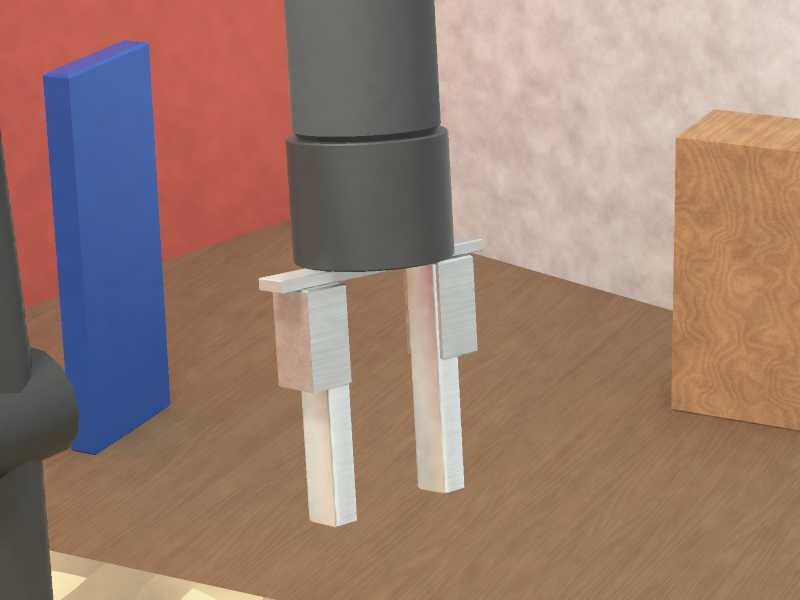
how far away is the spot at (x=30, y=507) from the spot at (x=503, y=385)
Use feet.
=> I'd say 9.3 feet.
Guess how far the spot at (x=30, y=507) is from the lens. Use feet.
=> Its depth is about 4.6 feet.
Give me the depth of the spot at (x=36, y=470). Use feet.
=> 4.6 feet or so.
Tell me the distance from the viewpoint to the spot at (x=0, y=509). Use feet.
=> Approximately 4.5 feet.
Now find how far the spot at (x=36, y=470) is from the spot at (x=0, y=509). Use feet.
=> 0.1 feet or so.
